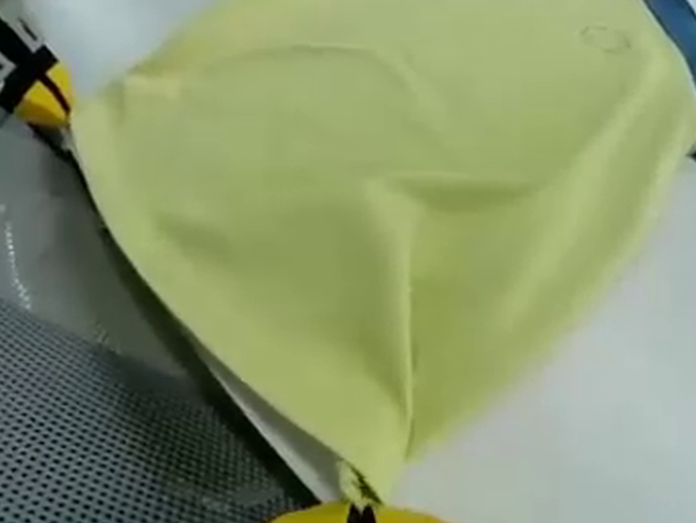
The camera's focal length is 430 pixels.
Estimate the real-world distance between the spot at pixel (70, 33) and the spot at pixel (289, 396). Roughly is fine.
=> It's about 23in.
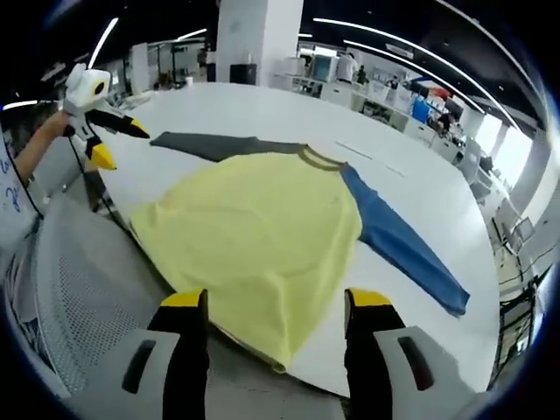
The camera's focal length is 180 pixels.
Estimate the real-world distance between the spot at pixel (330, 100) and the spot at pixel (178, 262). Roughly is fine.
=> It's about 98in.
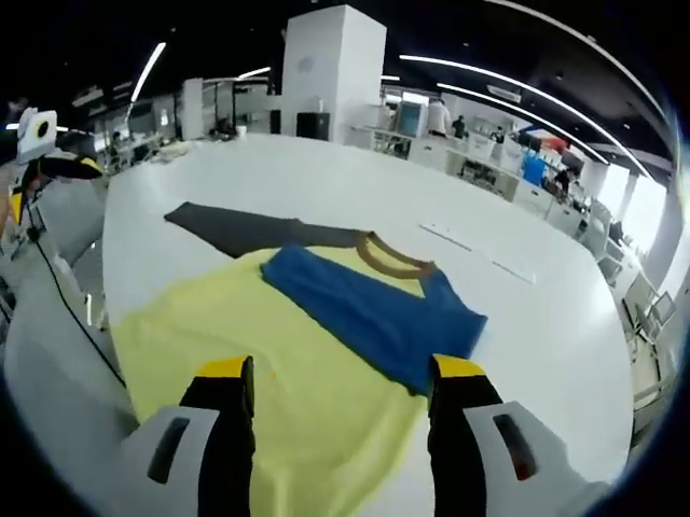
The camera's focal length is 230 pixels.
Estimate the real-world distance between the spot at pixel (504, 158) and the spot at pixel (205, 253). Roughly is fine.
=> It's about 97in.
